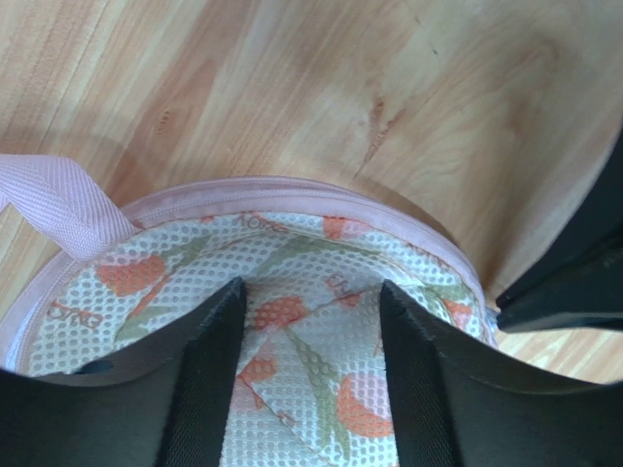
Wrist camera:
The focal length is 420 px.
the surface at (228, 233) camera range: 13.6cm.
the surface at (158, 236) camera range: 13.1cm.
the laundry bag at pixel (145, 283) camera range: 13.6cm.
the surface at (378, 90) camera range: 14.8cm.
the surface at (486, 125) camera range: 15.7cm.
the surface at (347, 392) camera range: 14.1cm.
